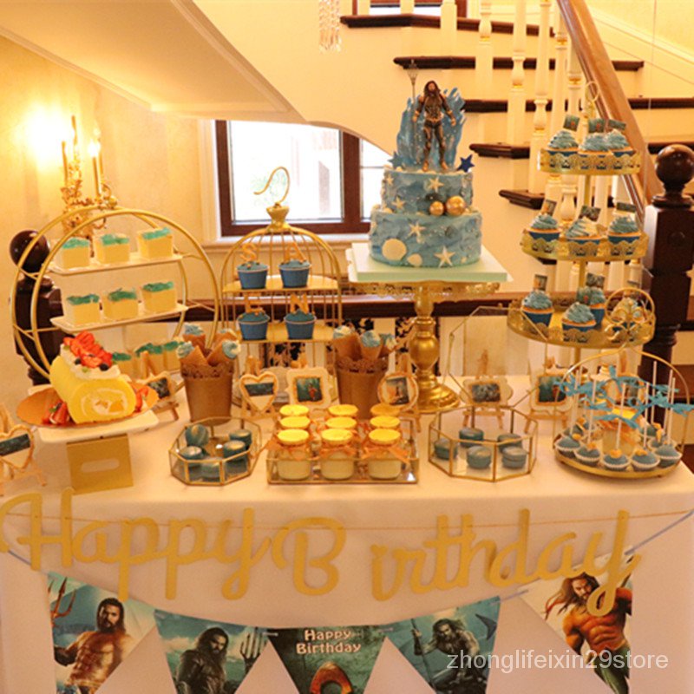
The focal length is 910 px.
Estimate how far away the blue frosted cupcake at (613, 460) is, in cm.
176.7
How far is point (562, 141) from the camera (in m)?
2.248
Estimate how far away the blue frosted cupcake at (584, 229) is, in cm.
214.5
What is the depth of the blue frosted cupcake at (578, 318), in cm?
208.2
